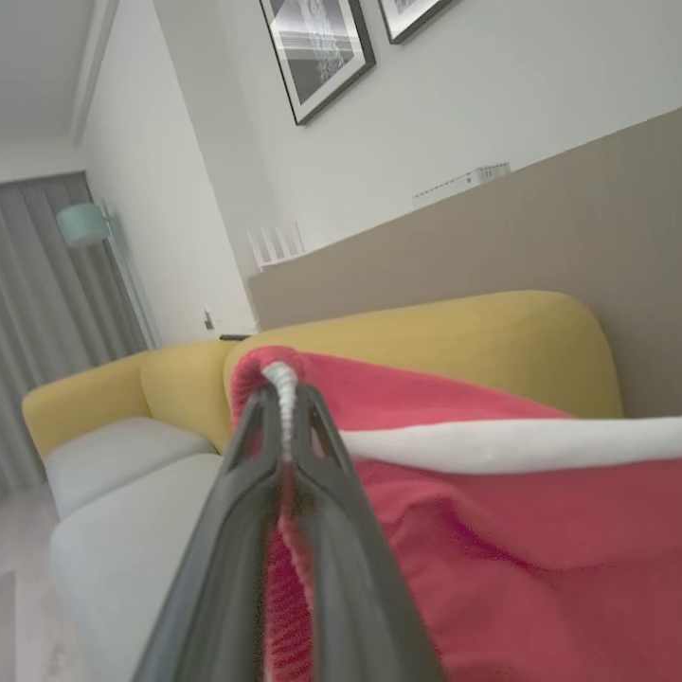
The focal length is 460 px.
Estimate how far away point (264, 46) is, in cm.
173.3
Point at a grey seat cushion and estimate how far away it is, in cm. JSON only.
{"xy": [99, 465], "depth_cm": 179.2}
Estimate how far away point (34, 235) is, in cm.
322.3
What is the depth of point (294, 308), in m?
1.682
